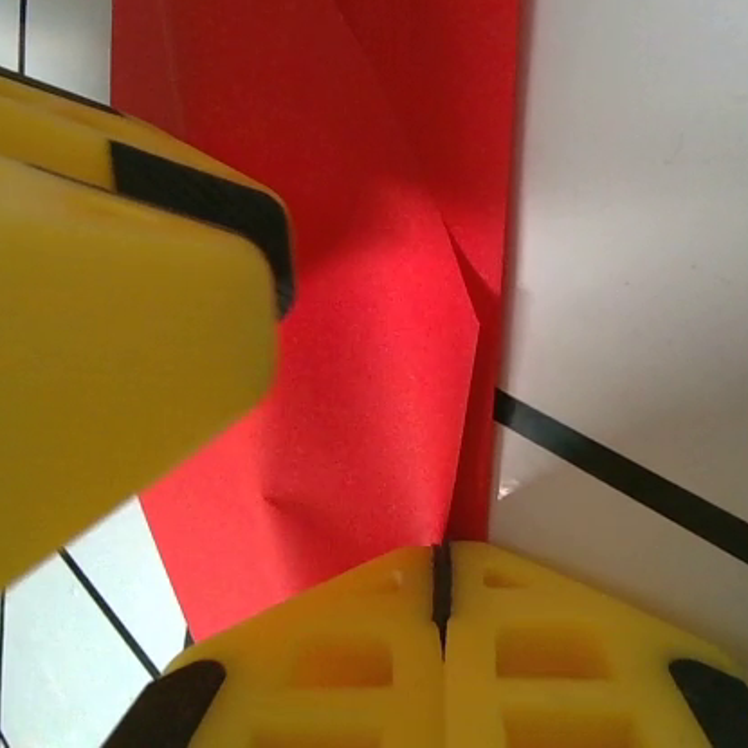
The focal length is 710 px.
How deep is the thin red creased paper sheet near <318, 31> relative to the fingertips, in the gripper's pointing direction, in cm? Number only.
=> 3.8
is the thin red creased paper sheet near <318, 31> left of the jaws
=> yes
